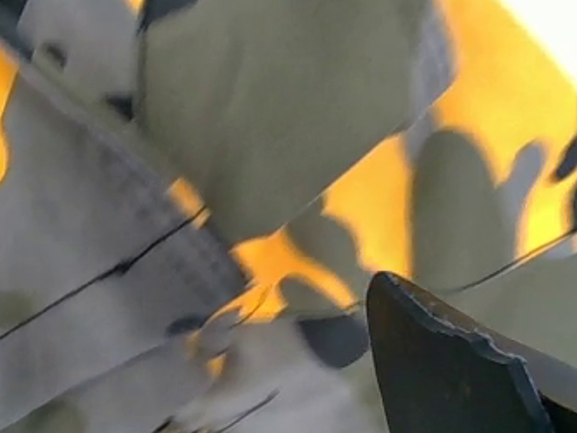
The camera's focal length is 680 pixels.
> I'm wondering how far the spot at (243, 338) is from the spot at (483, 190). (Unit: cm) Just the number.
9.7
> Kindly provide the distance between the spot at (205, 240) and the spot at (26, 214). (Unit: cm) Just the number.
4.8
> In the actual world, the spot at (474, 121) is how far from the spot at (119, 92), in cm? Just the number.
13.2
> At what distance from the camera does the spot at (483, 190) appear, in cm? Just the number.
24.1
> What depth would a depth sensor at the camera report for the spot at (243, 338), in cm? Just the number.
23.8
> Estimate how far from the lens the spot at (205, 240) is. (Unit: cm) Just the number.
14.0
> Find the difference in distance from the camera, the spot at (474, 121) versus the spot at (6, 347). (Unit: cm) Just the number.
6.6
